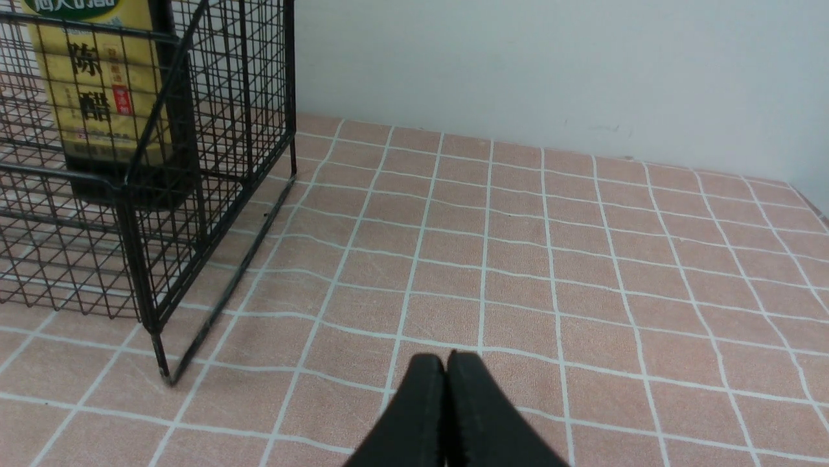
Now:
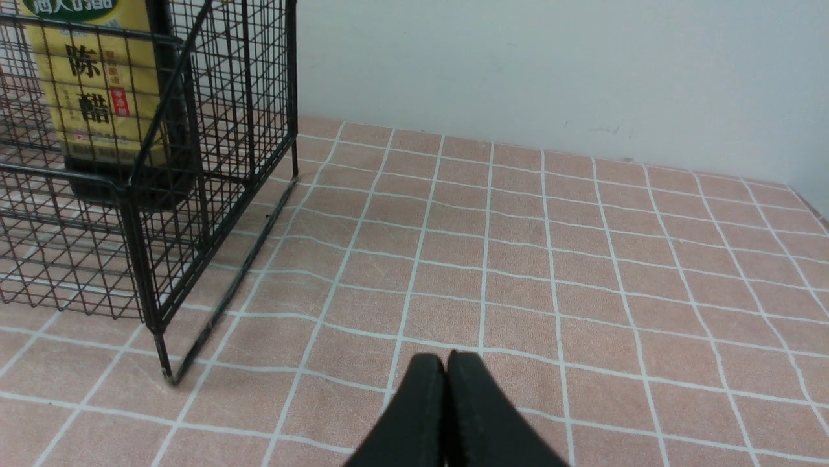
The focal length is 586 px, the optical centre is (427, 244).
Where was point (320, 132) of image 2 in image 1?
[319, 130]
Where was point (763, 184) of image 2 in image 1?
[764, 182]
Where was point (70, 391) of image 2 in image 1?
[66, 391]
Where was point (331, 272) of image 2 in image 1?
[329, 271]
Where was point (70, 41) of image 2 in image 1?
[68, 39]
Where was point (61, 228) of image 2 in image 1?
[57, 227]
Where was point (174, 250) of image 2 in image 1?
[171, 249]
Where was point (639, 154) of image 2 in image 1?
[639, 152]
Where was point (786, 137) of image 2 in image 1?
[787, 134]
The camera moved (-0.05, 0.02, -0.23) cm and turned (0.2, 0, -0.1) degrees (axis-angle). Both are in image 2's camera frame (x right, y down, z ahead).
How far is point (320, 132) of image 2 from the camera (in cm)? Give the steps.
Same point in image 1: (319, 130)
Lens distortion: small
Without the rotation = (319, 130) rotated by (-0.2, 0, 0.1) degrees = (319, 132)
Disparity in x = 319 - 320 = -1 px, too small to triangulate
Depth by eye: about 58.4 cm
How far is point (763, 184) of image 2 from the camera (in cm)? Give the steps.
Same point in image 1: (764, 182)
Lens distortion: small
Without the rotation = (764, 182) rotated by (-0.2, 0, 0.1) degrees = (764, 185)
Disparity in x = 764 - 763 = 1 px, too small to triangulate
Depth by eye: about 59.1 cm
